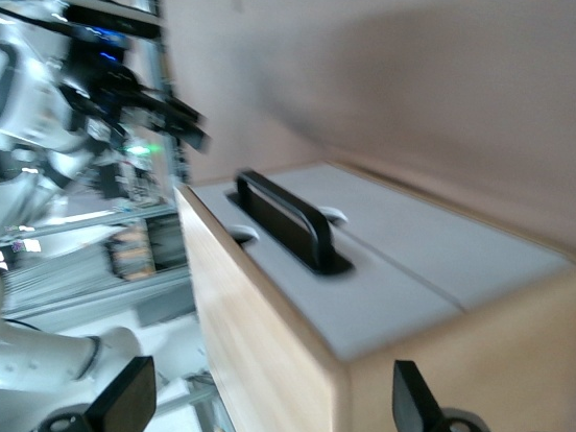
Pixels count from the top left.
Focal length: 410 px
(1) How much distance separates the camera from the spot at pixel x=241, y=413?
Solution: 38.7 cm or so.
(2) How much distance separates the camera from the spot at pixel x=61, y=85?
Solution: 48.0 cm or so.
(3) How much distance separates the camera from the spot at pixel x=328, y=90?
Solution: 51.0 cm or so.
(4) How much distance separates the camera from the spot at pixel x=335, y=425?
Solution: 18.1 cm or so.
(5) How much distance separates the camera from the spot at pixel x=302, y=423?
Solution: 21.9 cm or so.
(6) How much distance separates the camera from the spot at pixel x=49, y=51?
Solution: 46.8 cm or so.
